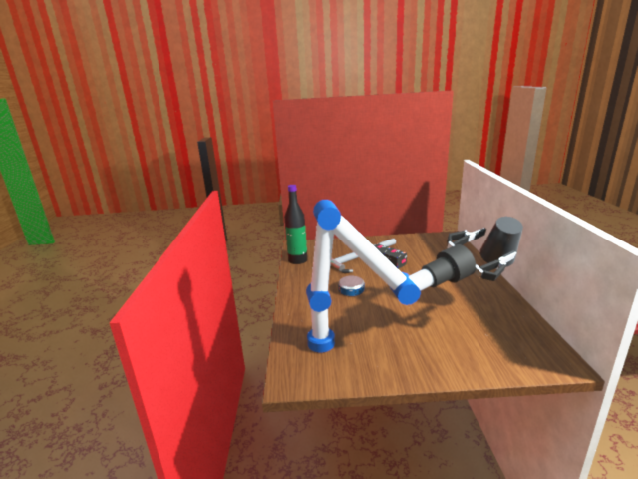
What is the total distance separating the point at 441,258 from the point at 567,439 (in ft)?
1.974

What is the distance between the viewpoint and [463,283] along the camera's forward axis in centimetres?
130.9

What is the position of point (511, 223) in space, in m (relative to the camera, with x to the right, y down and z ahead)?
(0.491, -0.042, 0.997)

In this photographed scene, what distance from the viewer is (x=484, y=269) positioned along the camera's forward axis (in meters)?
0.963

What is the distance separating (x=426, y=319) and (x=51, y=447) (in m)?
1.634

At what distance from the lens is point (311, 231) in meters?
1.987

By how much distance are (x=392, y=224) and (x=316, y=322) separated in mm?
1094

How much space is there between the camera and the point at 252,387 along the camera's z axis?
188.3cm

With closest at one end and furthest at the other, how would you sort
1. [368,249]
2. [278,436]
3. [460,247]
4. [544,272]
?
[368,249] < [460,247] < [544,272] < [278,436]

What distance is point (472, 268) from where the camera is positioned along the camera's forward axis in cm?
95.5

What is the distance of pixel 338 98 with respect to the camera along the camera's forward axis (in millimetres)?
1743

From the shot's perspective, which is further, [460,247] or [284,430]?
[284,430]

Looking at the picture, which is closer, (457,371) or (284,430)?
(457,371)

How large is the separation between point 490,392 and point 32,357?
7.828 feet

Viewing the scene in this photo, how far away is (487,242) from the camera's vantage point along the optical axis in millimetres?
1037

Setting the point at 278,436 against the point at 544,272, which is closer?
the point at 544,272

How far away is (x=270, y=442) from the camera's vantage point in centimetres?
159.7

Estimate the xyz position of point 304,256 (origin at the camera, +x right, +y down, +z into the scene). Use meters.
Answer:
(-0.056, 0.067, 1.505)

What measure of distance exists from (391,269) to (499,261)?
284 mm

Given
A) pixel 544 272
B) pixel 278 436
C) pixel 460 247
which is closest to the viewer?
pixel 460 247

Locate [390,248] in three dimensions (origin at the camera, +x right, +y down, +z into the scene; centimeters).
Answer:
(26.9, 3.6, 147.7)

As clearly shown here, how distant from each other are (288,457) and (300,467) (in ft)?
0.215

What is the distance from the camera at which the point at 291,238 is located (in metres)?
1.463
